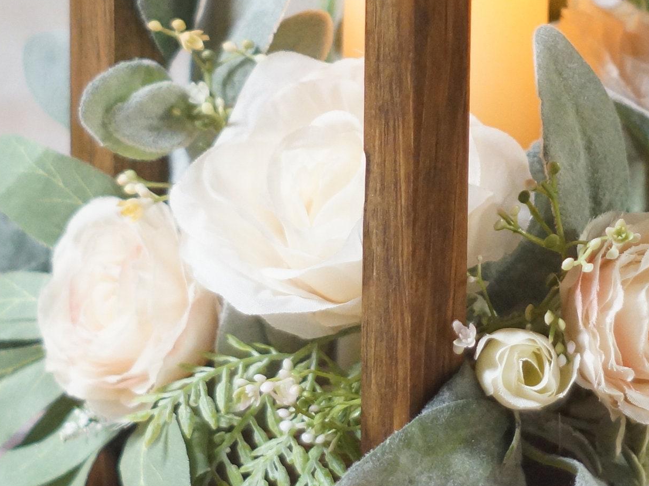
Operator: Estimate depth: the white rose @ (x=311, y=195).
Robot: 0.822 meters
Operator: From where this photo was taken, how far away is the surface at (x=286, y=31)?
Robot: 0.895 meters
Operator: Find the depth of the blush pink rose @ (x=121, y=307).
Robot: 0.850 meters
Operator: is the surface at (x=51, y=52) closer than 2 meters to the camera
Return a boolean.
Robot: true
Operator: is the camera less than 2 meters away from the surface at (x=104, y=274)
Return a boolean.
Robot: true
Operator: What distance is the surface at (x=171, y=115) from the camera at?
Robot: 0.868 meters
